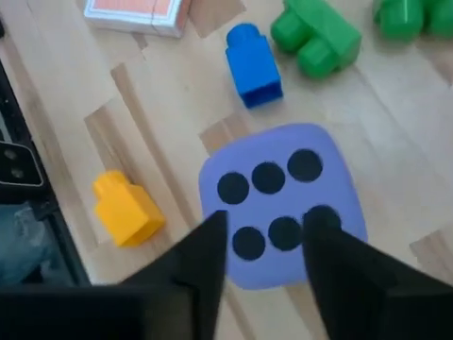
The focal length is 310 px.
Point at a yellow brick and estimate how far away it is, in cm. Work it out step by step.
Pixel: (125, 208)
Endpoints: (102, 173), (147, 240)
Size in pixels = √((147 − 102)² + (240 − 173)²) = 81 px
True size ≈ 6.3 cm
Depth = focal length × true size / size in pixels = 310 × 6.3 / 81 = 24.1 cm
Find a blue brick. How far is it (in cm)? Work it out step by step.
Pixel: (253, 68)
Endpoints: (239, 23), (264, 103)
Size in pixels = √((264 − 239)² + (103 − 23)²) = 84 px
True size ≈ 6.1 cm
Depth = focal length × true size / size in pixels = 310 × 6.1 / 84 = 22.5 cm
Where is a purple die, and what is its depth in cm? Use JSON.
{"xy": [281, 202], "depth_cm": 15.2}
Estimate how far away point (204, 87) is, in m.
0.259
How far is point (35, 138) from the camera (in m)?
0.288
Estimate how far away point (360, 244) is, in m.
0.079
